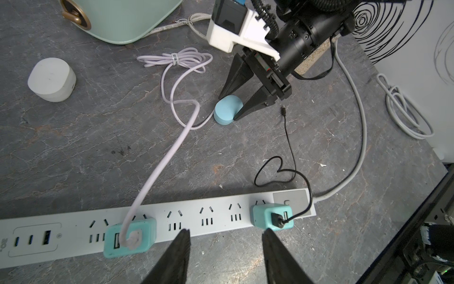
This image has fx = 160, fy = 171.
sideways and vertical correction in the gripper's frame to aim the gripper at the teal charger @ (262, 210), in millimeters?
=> Right 46 mm and down 74 mm.
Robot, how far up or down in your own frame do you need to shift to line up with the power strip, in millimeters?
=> Down 73 mm.
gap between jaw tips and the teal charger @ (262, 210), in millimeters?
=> 120 mm.
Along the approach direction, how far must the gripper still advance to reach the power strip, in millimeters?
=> 45 mm.
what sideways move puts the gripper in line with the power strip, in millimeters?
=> Left 199 mm.
